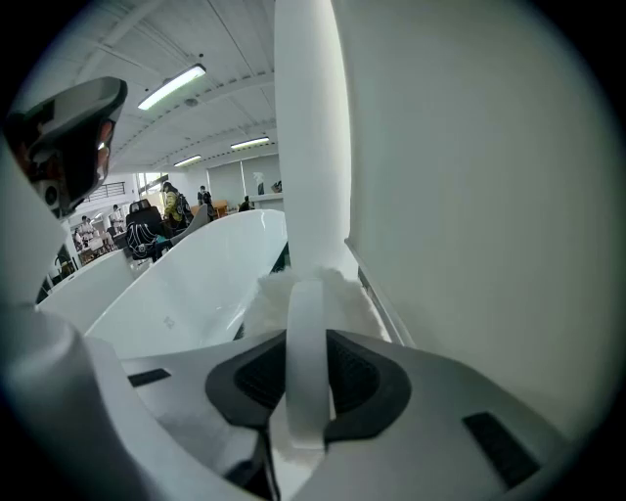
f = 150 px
(1) If I drew a straight line from point (241, 166) to point (210, 188), how long would it be? Use centimeters.
Solution: 155.7 centimetres
(2) Find the depth of point (241, 166). Use centimeters.
Solution: 477.7 centimetres
(3) I need the actual distance from point (243, 264) to point (220, 235), not the on-screen one. Use centimeters.
Solution: 23.0 centimetres
(4) What is the depth value of point (345, 133)? Use centimeters.
Solution: 27.9 centimetres
